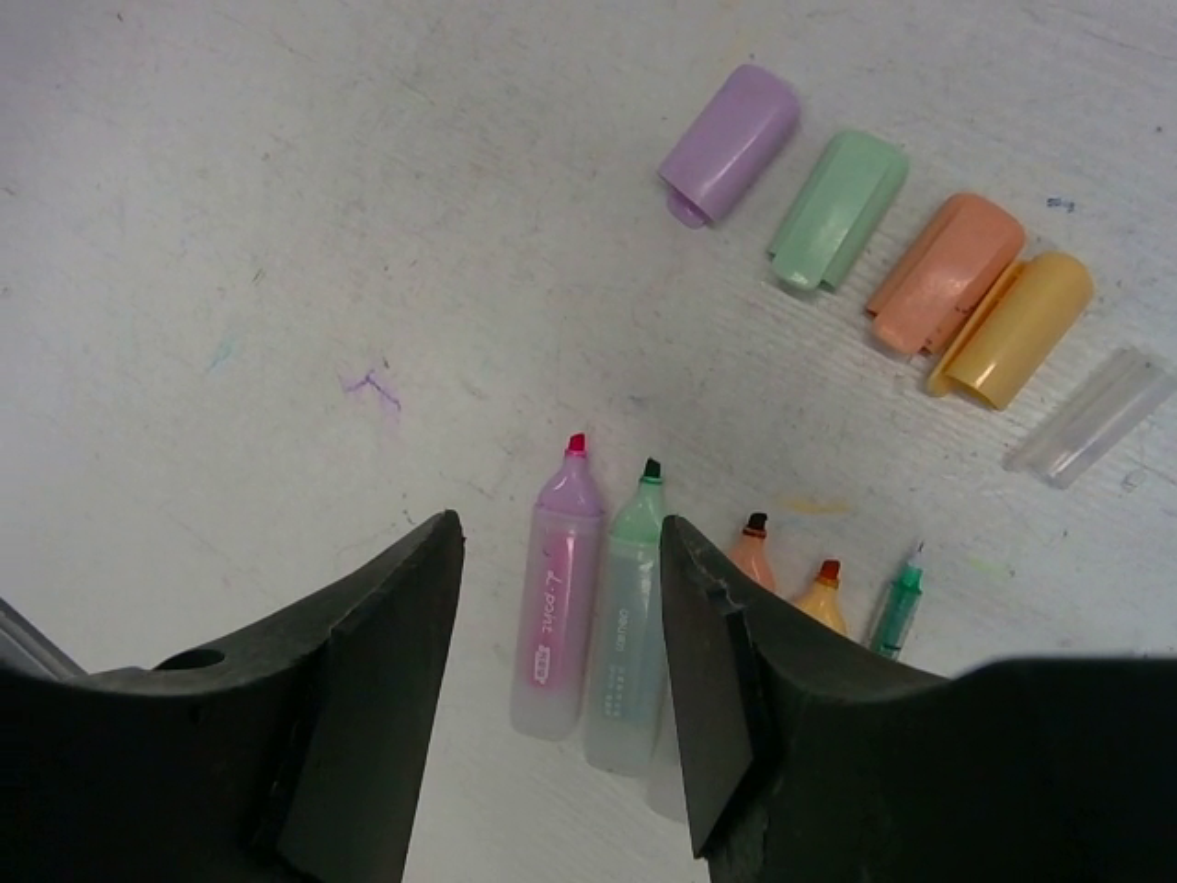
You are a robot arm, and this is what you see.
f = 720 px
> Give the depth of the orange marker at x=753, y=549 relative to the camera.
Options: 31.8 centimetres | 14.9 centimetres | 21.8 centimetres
21.8 centimetres
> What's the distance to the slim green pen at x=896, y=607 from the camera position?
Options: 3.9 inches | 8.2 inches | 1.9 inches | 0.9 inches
8.2 inches
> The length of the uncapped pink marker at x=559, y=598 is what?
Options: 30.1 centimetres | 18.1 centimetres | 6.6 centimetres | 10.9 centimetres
10.9 centimetres
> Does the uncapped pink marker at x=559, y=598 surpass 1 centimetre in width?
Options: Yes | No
Yes
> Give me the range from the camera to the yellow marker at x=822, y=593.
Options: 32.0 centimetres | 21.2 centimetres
21.2 centimetres
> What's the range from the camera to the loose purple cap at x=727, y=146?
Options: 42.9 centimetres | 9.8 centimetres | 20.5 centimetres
20.5 centimetres
